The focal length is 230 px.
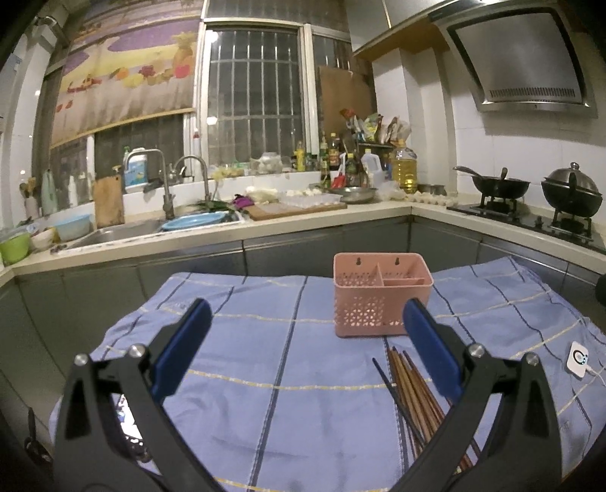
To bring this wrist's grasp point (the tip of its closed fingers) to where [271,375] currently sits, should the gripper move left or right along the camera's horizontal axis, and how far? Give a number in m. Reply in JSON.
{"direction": "left", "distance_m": 0.051}

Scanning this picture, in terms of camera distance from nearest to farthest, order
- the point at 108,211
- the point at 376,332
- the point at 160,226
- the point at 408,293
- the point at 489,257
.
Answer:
the point at 408,293, the point at 376,332, the point at 489,257, the point at 160,226, the point at 108,211

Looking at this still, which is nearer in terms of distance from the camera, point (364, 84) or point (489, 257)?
point (489, 257)

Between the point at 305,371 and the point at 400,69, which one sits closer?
the point at 305,371

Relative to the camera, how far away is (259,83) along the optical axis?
4.295 ft

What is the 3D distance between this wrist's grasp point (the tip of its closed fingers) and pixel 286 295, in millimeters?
397

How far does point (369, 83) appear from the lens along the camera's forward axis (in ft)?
4.702

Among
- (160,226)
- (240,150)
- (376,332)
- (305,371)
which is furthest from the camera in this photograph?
(240,150)

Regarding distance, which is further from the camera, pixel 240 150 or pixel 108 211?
pixel 240 150

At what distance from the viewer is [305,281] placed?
0.584 m

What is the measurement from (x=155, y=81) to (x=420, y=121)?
1.620 metres

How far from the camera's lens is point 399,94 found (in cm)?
118.4

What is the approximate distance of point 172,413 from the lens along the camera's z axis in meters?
0.205

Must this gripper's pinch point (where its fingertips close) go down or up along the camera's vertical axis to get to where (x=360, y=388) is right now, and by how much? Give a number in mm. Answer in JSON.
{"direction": "down", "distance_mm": 170}

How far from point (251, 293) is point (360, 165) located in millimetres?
1010

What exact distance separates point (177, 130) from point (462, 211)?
1480 millimetres

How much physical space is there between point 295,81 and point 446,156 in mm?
1136

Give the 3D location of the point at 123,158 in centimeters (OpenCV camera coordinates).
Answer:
(-104.4, -46.1, 96.5)

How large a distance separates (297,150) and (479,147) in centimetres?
109.6

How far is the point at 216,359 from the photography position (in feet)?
1.032

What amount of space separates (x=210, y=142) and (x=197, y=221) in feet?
2.247

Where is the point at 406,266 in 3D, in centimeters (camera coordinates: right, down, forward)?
(18.8, 5.1, 41.2)

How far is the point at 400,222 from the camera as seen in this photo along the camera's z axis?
0.990 meters

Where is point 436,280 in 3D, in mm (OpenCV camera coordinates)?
(336, 106, 536)

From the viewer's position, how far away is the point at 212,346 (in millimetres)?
342

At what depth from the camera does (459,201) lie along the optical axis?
3.443 ft

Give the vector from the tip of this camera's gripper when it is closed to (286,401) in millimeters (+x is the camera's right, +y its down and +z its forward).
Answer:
(-26, 177, 120)
